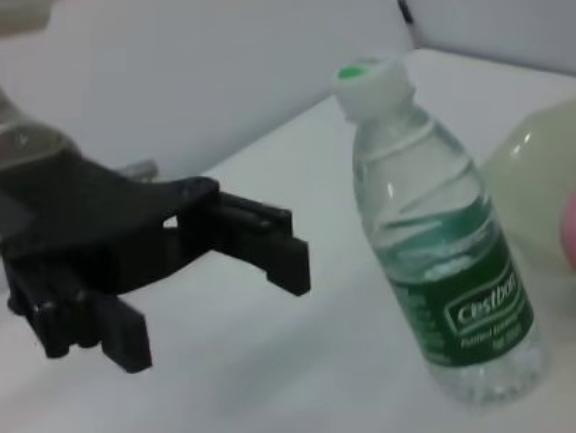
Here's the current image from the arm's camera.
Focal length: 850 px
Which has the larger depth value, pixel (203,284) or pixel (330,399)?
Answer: Pixel (203,284).
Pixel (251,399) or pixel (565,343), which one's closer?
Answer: Pixel (565,343).
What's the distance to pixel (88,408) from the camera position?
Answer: 56.9 cm.
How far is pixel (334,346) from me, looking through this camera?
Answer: 50.8 cm.
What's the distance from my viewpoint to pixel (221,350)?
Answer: 55.8 cm.
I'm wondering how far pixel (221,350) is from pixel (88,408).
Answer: 9.8 cm.
